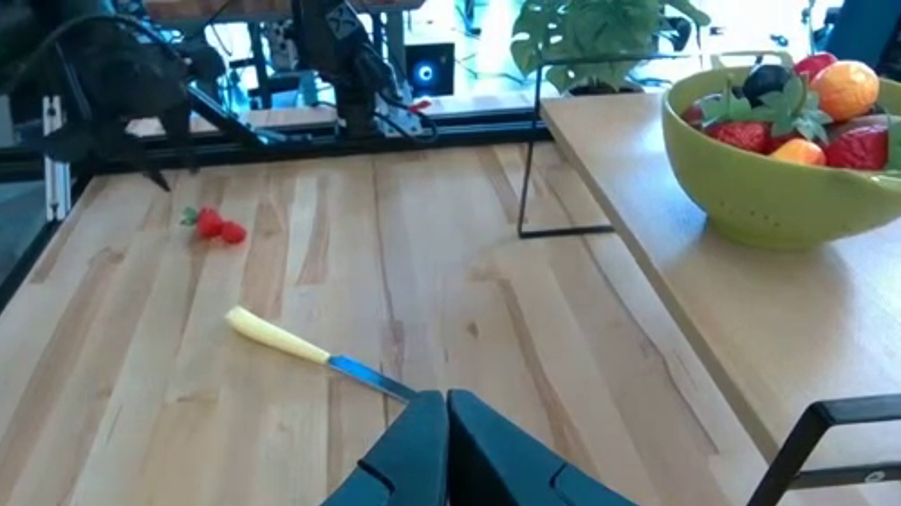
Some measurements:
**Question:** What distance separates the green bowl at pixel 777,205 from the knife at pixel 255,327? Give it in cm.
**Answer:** ~39.0cm

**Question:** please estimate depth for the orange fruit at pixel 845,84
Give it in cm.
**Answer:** Roughly 29.0cm from the viewpoint.

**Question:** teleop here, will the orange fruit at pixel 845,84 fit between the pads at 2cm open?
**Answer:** no

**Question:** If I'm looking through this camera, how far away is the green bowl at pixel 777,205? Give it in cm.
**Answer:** Its depth is about 28.8cm.

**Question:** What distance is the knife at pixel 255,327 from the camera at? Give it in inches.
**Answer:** It's about 20.2in away.

